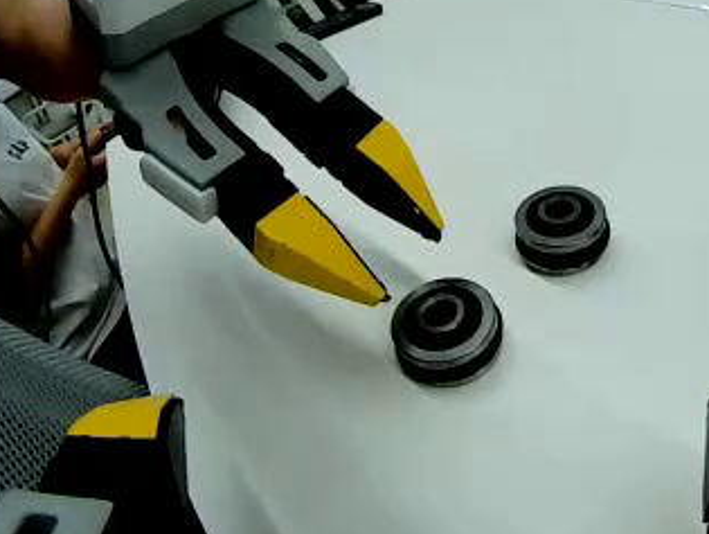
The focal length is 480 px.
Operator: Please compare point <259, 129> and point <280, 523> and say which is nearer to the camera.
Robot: Point <280, 523>.
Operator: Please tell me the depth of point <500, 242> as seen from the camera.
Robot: 0.220 m.
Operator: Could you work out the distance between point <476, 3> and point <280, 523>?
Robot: 0.608 m.
